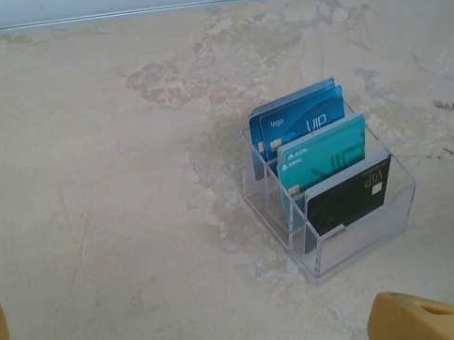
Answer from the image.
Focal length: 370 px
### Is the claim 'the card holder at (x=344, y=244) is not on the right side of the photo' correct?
No

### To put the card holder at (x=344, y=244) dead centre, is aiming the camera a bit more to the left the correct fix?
No

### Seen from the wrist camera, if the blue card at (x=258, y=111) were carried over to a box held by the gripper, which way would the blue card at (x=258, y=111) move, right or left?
Left

